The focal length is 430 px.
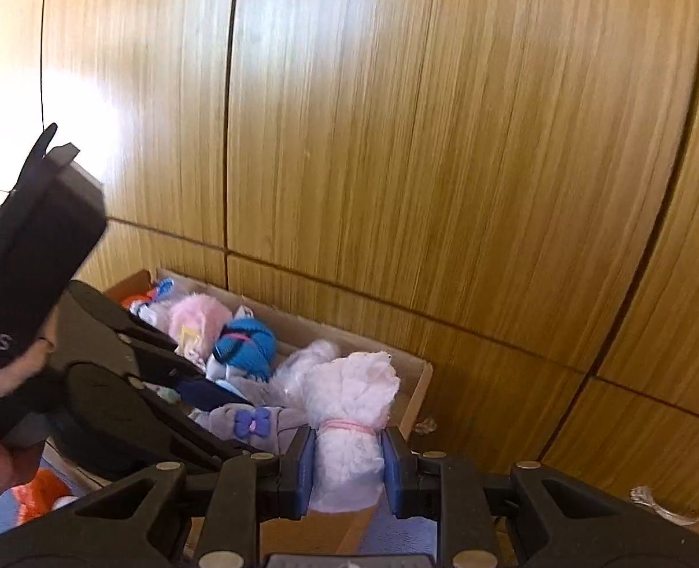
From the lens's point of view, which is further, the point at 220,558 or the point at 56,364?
the point at 56,364

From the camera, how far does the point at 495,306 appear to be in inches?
11.59

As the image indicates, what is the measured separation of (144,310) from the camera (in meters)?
0.33

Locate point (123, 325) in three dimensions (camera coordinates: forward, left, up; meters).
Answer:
(0.183, 0.107, -0.017)

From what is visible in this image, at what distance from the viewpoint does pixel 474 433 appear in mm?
347

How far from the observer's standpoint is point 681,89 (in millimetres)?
179

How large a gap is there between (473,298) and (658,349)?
0.14 meters

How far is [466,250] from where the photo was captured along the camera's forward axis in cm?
28.8

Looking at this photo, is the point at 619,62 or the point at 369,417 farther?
the point at 619,62

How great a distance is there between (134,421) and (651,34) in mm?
324

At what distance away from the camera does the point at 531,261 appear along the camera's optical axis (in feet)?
0.89

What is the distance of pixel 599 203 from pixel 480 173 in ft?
0.26

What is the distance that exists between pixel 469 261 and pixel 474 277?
1.3cm

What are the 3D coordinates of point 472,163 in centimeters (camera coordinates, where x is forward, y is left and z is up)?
(26.3, -7.9, 7.9)

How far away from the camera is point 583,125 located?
8.69 inches

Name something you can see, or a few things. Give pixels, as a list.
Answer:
- drawer handle [667,508]

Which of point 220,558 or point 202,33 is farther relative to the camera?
point 202,33

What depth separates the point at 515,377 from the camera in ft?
1.02
